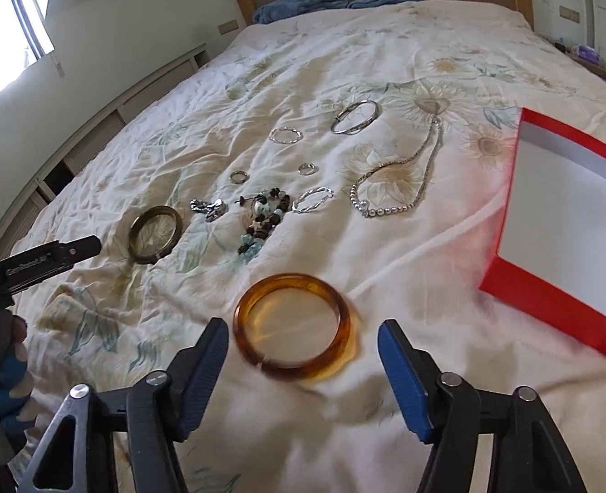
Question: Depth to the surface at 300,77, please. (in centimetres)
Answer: 45 cm

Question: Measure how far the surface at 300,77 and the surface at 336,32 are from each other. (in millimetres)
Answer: 578 mm

